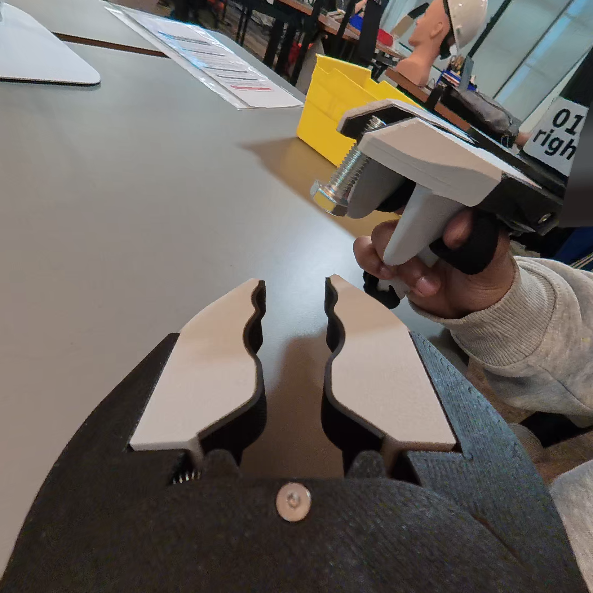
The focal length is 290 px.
### For this image, determine the depth of the surface at (385, 121).
11.9 cm.

### Give me the depth of the surface at (117, 453).
6.1 cm.

### What is the distance between the camera and the surface at (102, 180)?
23.6 cm.

### Which one is less deep in the scene, the surface at (45, 451) or the surface at (88, 288)?
The surface at (45, 451).

### Please report the distance between the lens and the surface at (287, 214).
31.9 cm.

### what is distance of the surface at (481, 16) to the camera
129.5 cm.

### how far is the surface at (102, 180) from the surface at (117, 453) in real life
24.5 cm.

